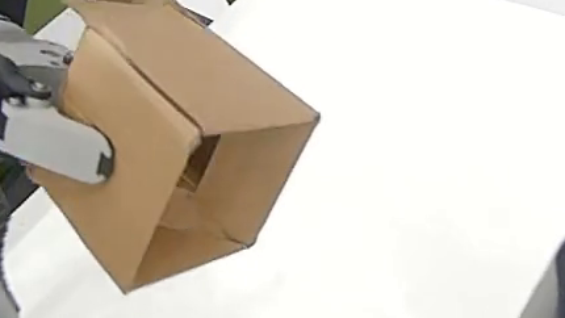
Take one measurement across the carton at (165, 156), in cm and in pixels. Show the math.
Actual span ≈ 11.5 cm
Endpoints: (67, 77), (259, 233)
Span in pixels = √((259 - 67)² + (233 - 77)²) = 247 px
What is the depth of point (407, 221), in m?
0.521
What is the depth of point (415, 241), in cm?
50.5
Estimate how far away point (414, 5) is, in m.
0.696
